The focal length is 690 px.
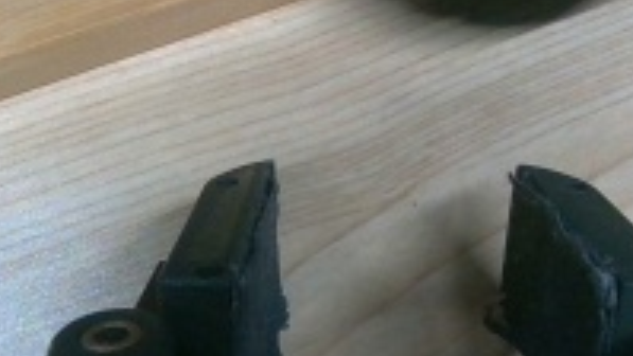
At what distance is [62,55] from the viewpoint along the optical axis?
122mm

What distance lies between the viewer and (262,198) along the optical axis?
0.086 m

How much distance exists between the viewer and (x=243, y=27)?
13.3 centimetres

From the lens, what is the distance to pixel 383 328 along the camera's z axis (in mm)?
106

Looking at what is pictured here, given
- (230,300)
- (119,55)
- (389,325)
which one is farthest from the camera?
(119,55)

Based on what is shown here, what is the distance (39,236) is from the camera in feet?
0.368

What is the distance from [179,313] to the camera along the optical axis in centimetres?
7.0

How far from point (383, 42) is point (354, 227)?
0.039 meters

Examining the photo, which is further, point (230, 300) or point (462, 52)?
point (462, 52)

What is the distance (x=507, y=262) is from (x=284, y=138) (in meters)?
0.044

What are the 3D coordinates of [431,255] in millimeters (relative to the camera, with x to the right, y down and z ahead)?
(19, 13, 112)

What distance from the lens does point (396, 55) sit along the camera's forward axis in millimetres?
130

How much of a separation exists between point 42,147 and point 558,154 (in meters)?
0.090

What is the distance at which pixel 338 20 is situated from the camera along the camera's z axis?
0.133 metres

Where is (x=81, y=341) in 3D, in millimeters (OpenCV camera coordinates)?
(-23, 16, 68)

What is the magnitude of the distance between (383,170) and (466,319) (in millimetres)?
29

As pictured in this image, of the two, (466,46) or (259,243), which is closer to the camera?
(259,243)

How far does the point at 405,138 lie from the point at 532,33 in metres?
0.035

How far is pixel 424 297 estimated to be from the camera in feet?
0.355

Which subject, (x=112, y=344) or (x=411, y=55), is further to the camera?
(x=411, y=55)

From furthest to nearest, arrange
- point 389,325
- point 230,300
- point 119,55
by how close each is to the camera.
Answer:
point 119,55 > point 389,325 > point 230,300

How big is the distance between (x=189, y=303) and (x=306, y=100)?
0.063 m

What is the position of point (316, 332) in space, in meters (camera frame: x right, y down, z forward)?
(0.000, 0.024, 0.105)
